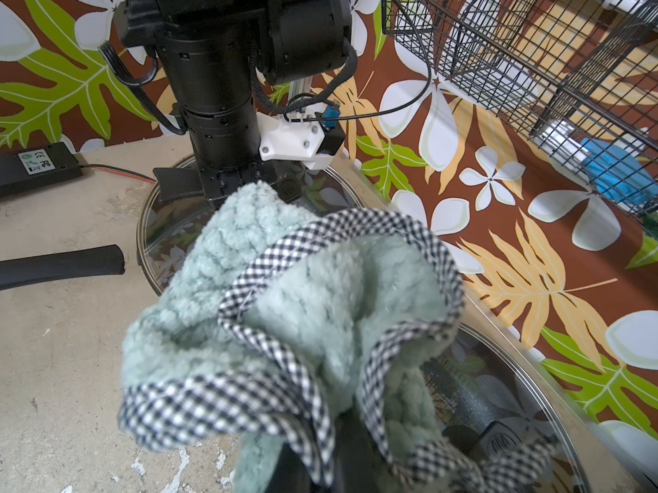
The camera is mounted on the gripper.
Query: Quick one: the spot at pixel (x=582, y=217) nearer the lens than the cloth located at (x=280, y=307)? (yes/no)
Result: no
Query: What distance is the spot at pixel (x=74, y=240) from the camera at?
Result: approximately 37.7cm
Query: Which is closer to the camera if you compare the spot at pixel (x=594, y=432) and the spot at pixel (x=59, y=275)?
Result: the spot at pixel (x=59, y=275)
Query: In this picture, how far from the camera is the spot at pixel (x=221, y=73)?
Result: approximately 17.2cm
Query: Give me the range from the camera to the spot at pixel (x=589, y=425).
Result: approximately 46.6cm
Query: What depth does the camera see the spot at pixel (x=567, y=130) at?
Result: approximately 27.6cm
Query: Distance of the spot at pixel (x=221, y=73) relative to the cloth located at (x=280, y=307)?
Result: approximately 16.1cm
